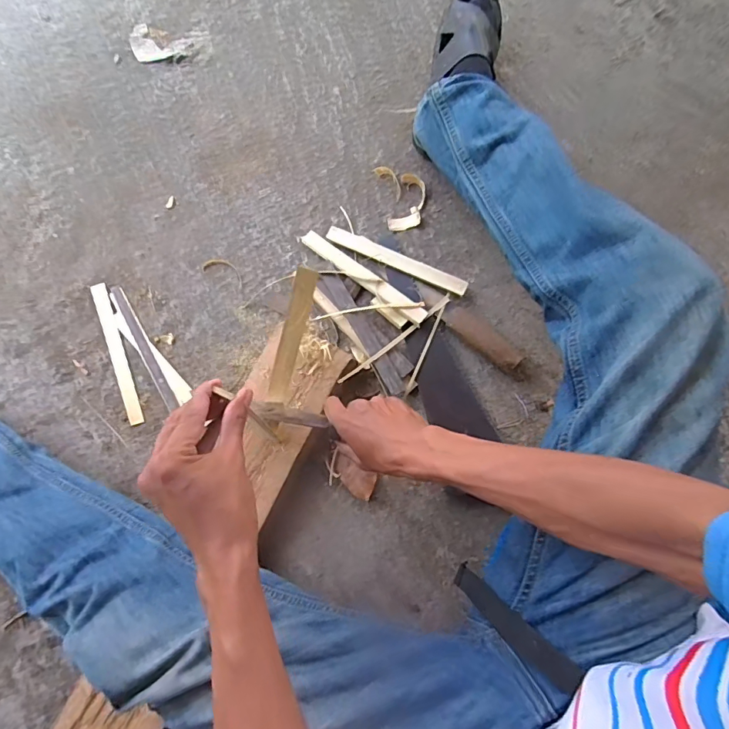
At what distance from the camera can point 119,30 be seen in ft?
2.56

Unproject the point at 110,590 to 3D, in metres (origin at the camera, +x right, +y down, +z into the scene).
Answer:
(-0.258, 0.230, 0.463)

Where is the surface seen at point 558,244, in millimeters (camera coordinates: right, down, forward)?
(216, -134, 509)

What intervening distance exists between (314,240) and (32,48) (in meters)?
0.60

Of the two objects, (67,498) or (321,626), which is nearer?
(321,626)

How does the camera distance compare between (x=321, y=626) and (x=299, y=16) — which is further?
(x=299, y=16)

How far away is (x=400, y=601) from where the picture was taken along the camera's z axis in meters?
0.61

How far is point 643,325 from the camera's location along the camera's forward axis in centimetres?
41.6

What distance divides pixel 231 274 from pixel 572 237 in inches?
18.98

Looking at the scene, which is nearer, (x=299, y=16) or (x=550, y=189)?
(x=550, y=189)

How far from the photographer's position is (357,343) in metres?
0.67

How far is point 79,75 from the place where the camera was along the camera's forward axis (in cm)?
76.8

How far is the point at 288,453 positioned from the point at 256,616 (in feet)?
0.94

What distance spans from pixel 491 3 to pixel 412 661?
0.86m

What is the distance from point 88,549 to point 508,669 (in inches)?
17.80

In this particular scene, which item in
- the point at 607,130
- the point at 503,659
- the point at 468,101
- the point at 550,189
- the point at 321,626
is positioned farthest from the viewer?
the point at 607,130

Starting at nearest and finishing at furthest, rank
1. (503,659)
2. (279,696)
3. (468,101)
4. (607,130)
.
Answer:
(279,696)
(503,659)
(468,101)
(607,130)

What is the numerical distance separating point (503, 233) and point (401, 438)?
0.950 ft

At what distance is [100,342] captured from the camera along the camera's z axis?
27.31 inches

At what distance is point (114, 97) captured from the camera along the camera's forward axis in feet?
2.50

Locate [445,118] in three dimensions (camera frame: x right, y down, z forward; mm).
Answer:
(113, -346, 641)

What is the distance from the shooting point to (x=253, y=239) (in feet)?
2.36

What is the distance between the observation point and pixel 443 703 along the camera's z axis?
0.38 meters
